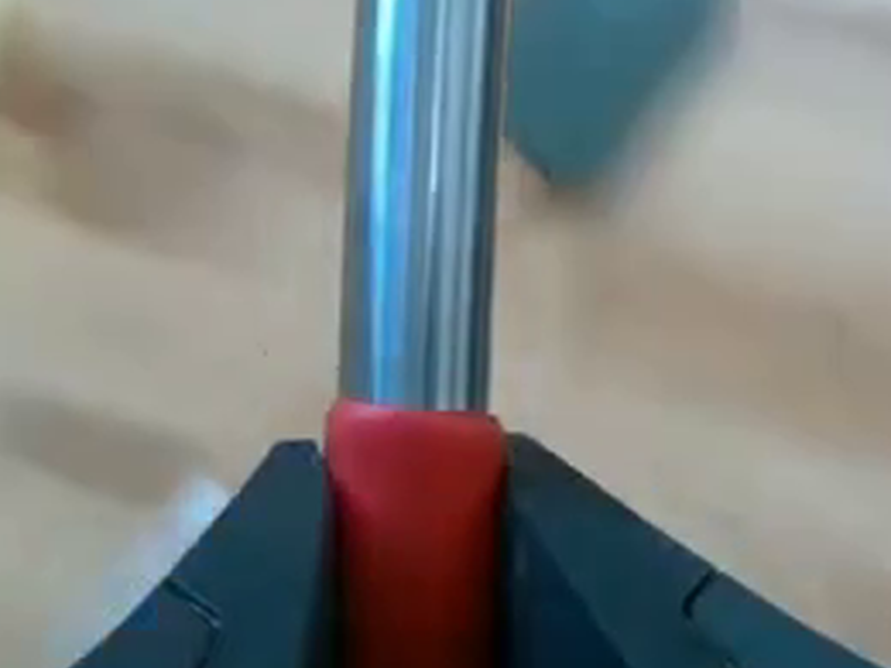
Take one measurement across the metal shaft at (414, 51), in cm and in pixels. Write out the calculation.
Physical size: about 1.2 cm
Edges: (358, 48), (502, 56)
Apparent size = sqrt((502 - 358)^2 + (56 - 48)^2) = 144 px
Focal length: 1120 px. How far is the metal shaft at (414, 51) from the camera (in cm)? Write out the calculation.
Distance from the camera = focal length * physical size / apparent size = 1120 * 1.2 / 144 = 9.3 cm
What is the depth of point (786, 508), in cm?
26.3
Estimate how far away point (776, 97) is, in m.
0.301
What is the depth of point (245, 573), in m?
0.076
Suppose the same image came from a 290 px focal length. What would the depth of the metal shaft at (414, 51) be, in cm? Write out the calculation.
Distance from the camera = focal length * physical size / apparent size = 290 * 1.2 / 144 = 2.4 cm
